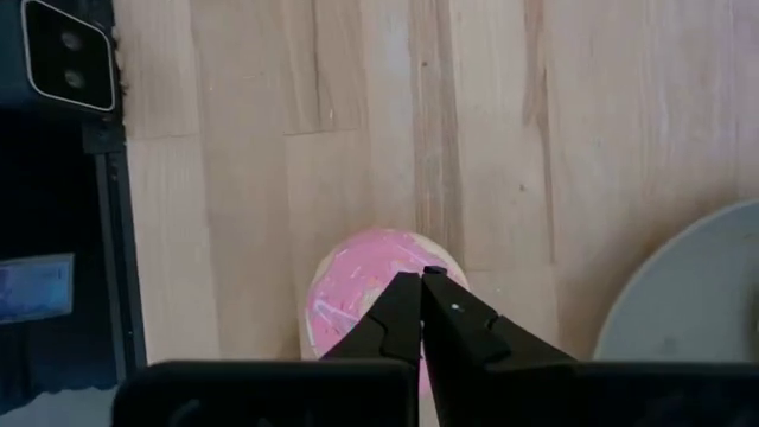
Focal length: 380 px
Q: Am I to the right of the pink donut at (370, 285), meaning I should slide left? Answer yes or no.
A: Yes
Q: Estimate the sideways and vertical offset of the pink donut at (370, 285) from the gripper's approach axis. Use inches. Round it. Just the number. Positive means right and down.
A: -1, 2
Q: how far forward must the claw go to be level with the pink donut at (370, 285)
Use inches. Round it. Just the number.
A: 3
